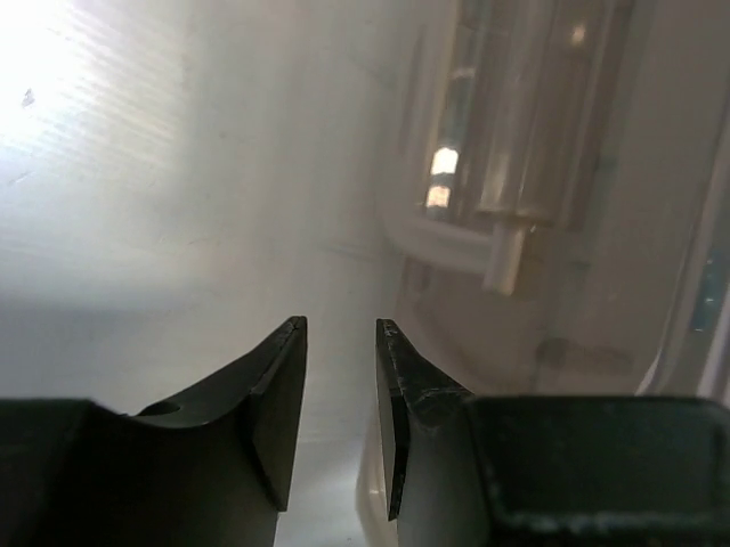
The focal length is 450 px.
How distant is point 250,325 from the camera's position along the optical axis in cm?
25.4

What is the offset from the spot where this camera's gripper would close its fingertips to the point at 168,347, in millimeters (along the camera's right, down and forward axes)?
(-89, 18, 75)

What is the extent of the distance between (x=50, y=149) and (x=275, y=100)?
0.345ft

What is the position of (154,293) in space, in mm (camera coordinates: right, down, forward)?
(-97, 7, 213)

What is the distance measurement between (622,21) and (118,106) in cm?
22.8

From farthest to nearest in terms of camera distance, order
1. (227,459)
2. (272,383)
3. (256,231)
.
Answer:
(256,231) → (272,383) → (227,459)

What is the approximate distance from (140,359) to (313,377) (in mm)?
114

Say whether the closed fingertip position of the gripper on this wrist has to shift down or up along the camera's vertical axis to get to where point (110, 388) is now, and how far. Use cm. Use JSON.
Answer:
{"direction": "down", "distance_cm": 3.5}

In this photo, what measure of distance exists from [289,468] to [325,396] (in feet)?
0.661

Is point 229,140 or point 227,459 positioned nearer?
point 227,459

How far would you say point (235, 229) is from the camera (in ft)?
0.767

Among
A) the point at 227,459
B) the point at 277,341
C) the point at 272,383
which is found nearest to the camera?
the point at 227,459

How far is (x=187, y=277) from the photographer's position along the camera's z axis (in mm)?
223

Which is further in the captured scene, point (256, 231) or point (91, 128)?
point (256, 231)

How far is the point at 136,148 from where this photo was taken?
0.193 m

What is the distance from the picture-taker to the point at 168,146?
0.661 feet

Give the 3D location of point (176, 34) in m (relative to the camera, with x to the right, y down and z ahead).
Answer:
(-0.078, -0.105, 0.192)

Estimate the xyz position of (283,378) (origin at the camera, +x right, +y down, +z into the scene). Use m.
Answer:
(-0.016, 0.023, 0.100)

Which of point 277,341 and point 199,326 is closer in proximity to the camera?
point 277,341

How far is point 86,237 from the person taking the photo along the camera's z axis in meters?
0.188

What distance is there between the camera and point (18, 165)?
0.168 meters

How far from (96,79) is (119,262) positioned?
0.250 ft

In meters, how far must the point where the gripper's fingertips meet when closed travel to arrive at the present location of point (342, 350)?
0.164

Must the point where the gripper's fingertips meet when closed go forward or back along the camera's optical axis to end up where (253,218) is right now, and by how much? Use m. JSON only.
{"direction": "forward", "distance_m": 0.090}

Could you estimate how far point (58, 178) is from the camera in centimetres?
17.7

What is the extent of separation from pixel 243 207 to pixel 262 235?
1.9cm

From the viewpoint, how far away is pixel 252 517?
76 mm
